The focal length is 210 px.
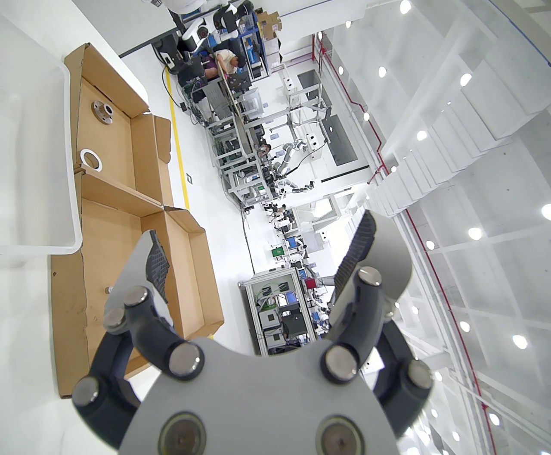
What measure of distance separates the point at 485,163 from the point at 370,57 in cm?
314.7

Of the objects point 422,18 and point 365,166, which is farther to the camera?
point 365,166

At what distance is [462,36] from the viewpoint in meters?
2.190

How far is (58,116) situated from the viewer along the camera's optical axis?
0.282 m

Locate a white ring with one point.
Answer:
[90, 158]

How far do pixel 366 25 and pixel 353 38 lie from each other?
451mm

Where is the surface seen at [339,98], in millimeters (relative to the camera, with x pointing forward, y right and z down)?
(5730, 2063, -3417)

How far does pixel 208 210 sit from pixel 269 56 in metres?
3.468

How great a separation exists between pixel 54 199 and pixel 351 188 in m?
6.438

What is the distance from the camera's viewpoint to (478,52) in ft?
7.178

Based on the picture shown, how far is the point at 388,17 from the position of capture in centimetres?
342.5

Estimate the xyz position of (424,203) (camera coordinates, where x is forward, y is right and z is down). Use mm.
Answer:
(4177, 3310, -325)

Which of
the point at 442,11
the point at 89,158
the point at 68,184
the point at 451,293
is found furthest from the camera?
the point at 451,293

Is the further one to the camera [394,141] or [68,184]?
[394,141]

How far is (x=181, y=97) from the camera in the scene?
122.19 inches

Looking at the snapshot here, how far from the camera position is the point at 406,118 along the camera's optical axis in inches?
139.73

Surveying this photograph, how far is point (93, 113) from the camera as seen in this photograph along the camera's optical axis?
457 mm

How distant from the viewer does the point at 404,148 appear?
416.7 centimetres
